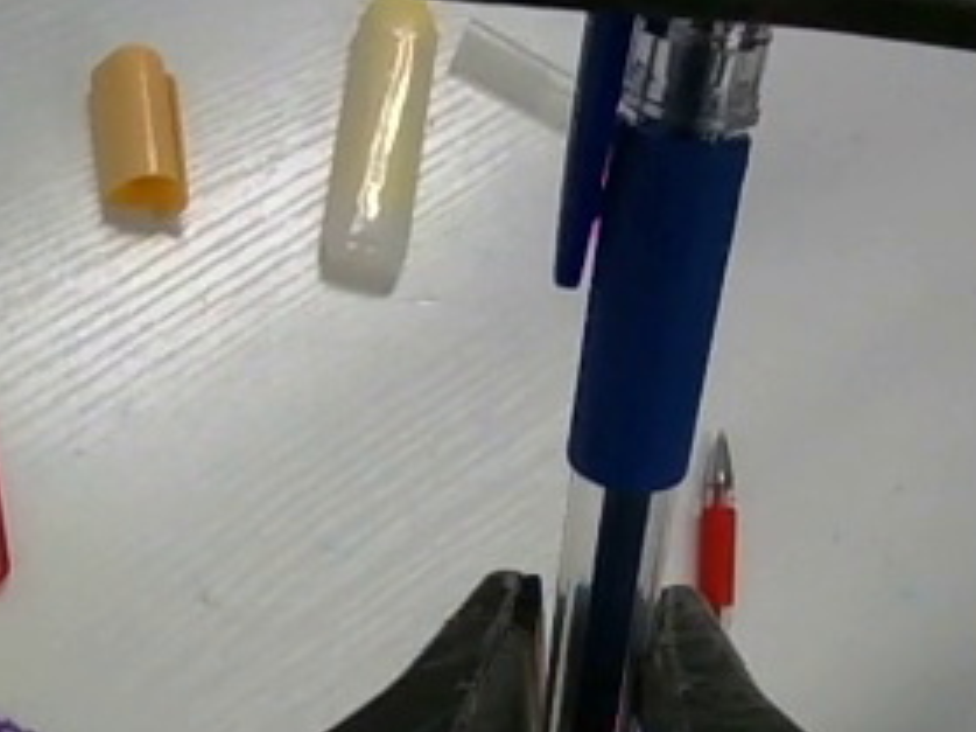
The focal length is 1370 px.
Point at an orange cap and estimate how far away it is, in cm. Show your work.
Location: (141, 131)
Endpoints: (128, 46), (146, 210)
Size in pixels = √((146 − 128)² + (210 − 46)²) = 165 px
Real size ≈ 4.4 cm
Depth = focal length × real size ÷ size in pixels = 1370 × 4.4 ÷ 165 = 36.5 cm
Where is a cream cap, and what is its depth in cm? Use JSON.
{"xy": [379, 141], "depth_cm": 39.7}
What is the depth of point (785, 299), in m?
0.444
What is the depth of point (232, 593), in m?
0.358
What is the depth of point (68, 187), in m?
0.367
